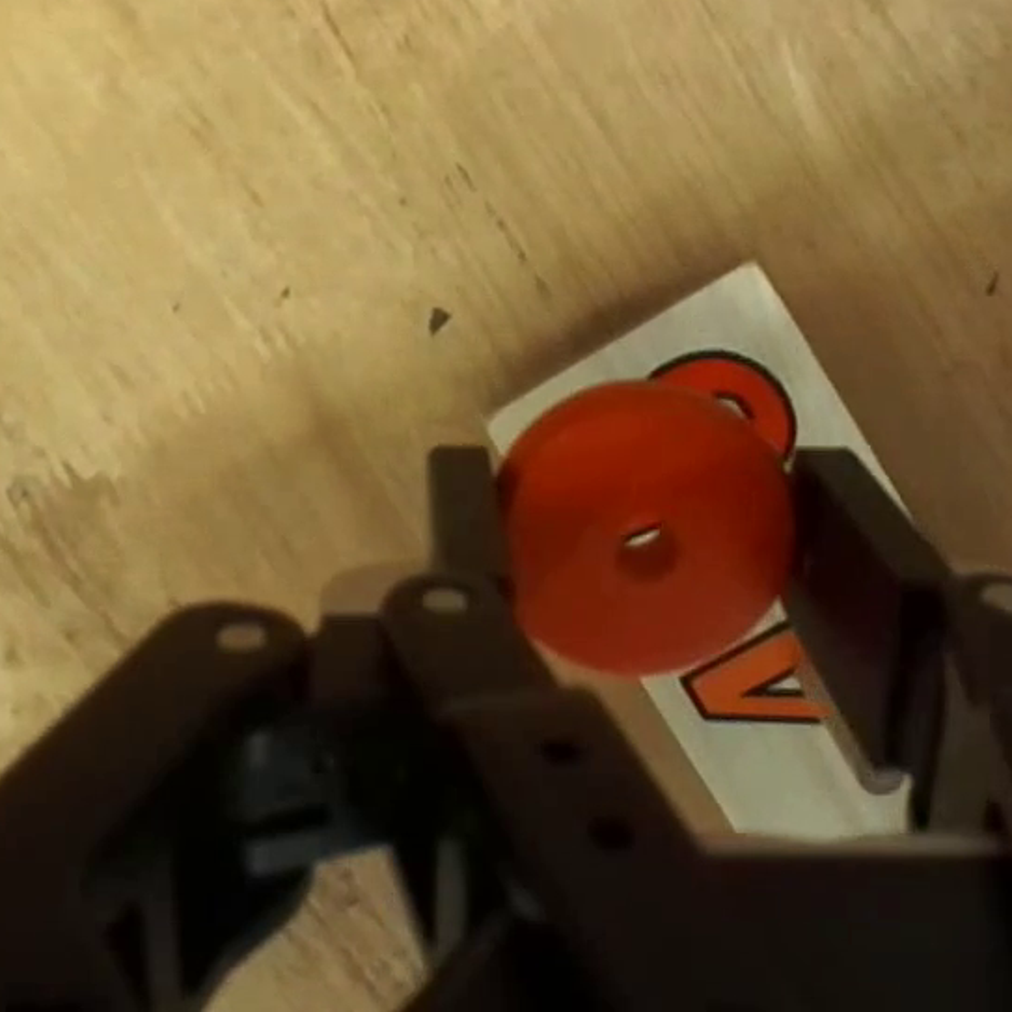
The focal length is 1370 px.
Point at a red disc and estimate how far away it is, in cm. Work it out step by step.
Position in the image: (645, 487)
Edges: (631, 383), (667, 669)
Size in pixels = √((667 - 631)² + (669 - 383)²) = 288 px
Physical size ≈ 3.5 cm
Depth = focal length · physical size / size in pixels = 1370 · 3.5 / 288 = 16.6 cm
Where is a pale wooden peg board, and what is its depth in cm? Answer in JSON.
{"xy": [778, 776], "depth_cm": 24.8}
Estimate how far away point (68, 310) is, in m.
0.25
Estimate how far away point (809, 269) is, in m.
0.24
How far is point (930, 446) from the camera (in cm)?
23.8
